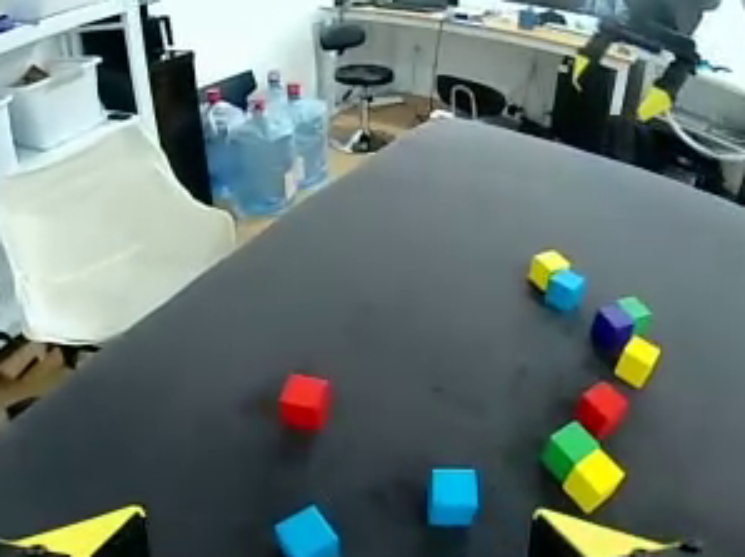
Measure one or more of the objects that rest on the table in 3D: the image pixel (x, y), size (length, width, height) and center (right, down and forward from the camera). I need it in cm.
1. blue cube: [453, 493]; [3.4, 2.9, 2.9]; [5.5, 15.3, 33.4] cm
2. yellow cube: [596, 475]; [3.4, 3.4, 2.9]; [16.6, 14.9, 34.4] cm
3. green cube: [571, 445]; [3.7, 2.6, 2.9]; [14.9, 13.3, 36.7] cm
4. red cube: [306, 400]; [3.4, 2.9, 3.0]; [-5.1, 10.2, 39.9] cm

